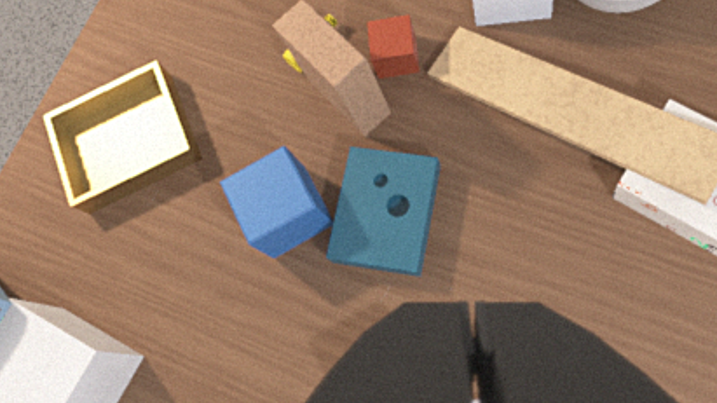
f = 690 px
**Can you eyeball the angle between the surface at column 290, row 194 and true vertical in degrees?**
90 degrees

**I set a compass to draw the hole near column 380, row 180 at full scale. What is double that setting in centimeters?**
1.0 cm

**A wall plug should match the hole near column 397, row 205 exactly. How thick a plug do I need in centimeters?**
1.5 cm

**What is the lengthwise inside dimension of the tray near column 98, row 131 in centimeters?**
8.4 cm

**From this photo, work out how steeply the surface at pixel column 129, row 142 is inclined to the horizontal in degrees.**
0 degrees

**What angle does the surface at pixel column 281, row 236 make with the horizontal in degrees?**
89 degrees

